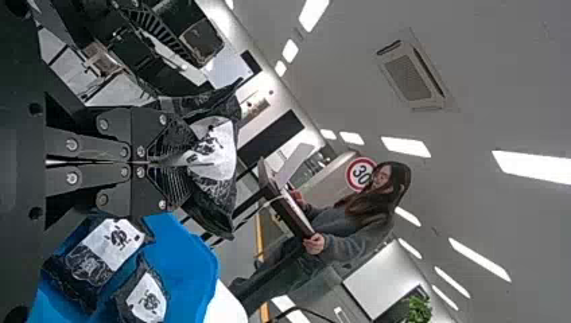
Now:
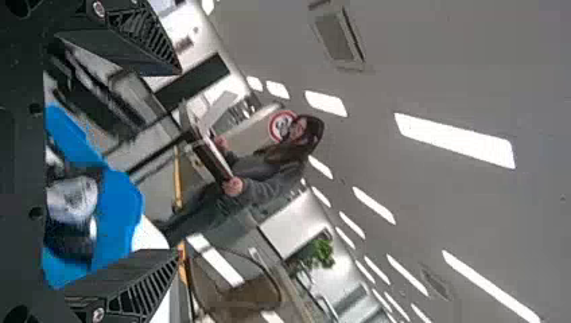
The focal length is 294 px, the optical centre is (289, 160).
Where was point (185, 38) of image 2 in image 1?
[262, 100]
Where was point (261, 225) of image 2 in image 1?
[346, 281]
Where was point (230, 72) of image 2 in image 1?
[304, 126]
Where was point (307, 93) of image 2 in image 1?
[384, 138]
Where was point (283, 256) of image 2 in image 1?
[372, 317]
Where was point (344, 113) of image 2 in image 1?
[426, 154]
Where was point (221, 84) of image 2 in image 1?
[296, 137]
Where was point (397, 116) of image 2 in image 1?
[498, 154]
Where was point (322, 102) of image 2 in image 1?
[401, 146]
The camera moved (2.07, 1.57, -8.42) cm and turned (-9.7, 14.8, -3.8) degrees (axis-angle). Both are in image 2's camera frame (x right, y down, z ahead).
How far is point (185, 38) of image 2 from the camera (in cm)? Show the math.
Match in image 1: (262, 100)
Lens distortion: small
Corrected for the turn = (262, 100) rotated by (9.7, -14.8, 3.8) degrees = (184, 35)
Parallax in y = 35 - 38 = -3 px, too small to triangulate
Depth ≈ 674.6 cm
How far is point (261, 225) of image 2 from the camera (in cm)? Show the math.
Match in image 1: (346, 281)
Lens distortion: small
Corrected for the turn = (346, 281) rotated by (9.7, -14.8, 3.8) degrees = (262, 226)
Parallax in x = 262 - 261 = 1 px, too small to triangulate
Depth ≈ 780.7 cm
